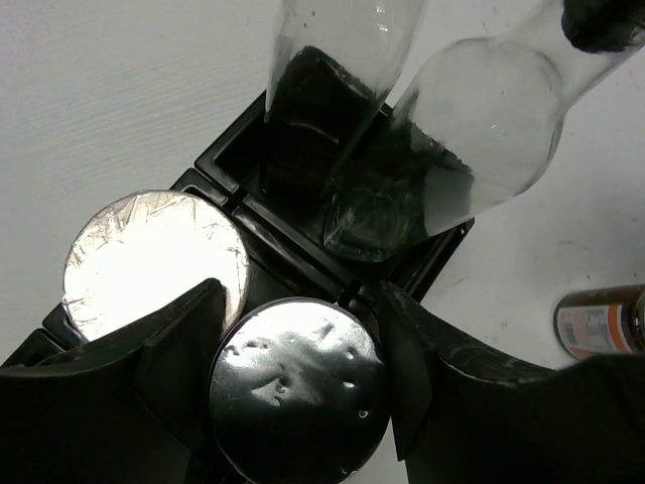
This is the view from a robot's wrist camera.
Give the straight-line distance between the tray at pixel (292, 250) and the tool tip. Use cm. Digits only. 9.3
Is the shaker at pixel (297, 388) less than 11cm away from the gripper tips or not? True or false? true
